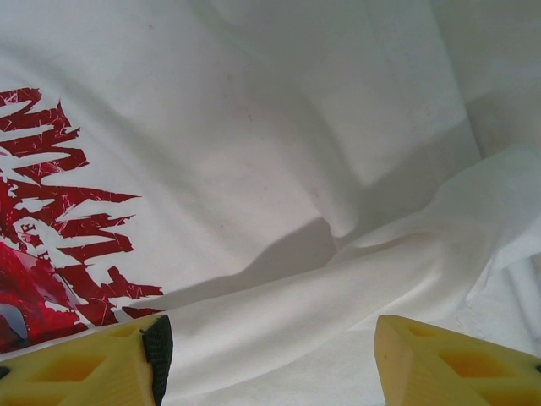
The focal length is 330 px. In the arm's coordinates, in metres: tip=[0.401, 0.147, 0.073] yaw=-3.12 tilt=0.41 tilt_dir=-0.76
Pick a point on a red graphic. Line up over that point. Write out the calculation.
Red graphic: pixel (35, 282)
Going straight down, the gripper lands at: (309, 266)
Error right in the image ≈ -0.169 m
Error up in the image ≈ -0.028 m
Image right, in the arm's axes = (cos(yaw), sin(yaw)) = (cos(-3.12), sin(-3.12)) = (-1.000, -0.022)
Image up, in the arm's axes = (-sin(yaw), cos(yaw)) = (0.022, -1.000)
Move = error right × image right + error up × image up = -0.169 × (-1.000, -0.022) + (-0.028) × (0.022, -1.000) = (0.168, 0.032) m
New position = tip + move = (0.401, 0.147) + (0.168, 0.032) = (0.569, 0.179) m
Length of the move = √(0.168² + 0.032²) = 0.171 m
Lined up before the move (within 0.02 m)? 0.171 ≥ 0.02, so no
